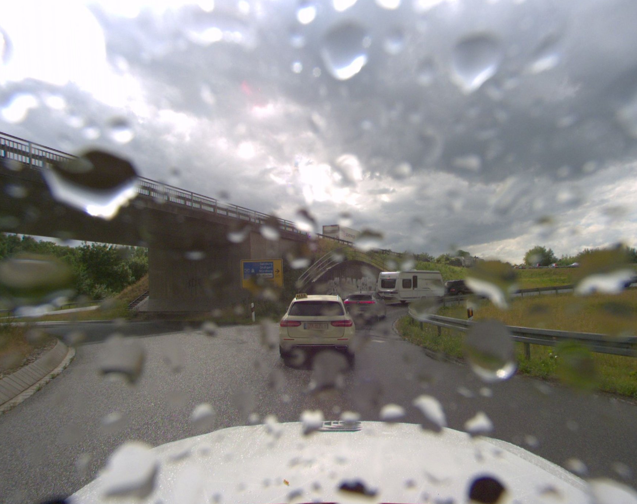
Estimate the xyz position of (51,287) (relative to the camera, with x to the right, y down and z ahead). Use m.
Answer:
(-41.35, 5.65, 56.24)

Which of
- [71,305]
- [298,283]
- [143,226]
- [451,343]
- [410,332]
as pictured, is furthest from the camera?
[71,305]

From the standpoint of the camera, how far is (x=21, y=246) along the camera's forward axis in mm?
80662

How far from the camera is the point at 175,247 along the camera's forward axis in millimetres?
31031

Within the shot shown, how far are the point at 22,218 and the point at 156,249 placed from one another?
14.9 meters

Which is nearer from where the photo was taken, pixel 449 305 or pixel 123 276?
pixel 449 305

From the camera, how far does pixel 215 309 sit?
26983 mm

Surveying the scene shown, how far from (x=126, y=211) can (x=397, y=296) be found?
18.3 m

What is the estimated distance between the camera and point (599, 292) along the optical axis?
89.0 feet

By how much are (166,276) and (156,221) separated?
11645mm

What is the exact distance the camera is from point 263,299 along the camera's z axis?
25.7 metres

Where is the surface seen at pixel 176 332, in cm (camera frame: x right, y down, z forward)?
(-573, 324, 1434)

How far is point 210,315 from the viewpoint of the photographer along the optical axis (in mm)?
23272

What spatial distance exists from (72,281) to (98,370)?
7011cm

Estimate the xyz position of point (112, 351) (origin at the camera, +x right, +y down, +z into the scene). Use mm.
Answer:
(-5491, 2643, 9487)

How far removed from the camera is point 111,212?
18.7 meters

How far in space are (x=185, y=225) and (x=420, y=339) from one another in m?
17.4

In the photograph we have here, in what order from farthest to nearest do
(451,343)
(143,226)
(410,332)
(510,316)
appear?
(143,226), (510,316), (410,332), (451,343)

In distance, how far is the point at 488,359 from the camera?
6937 mm

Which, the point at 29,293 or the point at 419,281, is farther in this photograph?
the point at 29,293

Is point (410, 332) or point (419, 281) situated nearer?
point (410, 332)

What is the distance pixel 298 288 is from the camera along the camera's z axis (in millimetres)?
26366

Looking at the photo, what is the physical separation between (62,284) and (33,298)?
7.15 metres
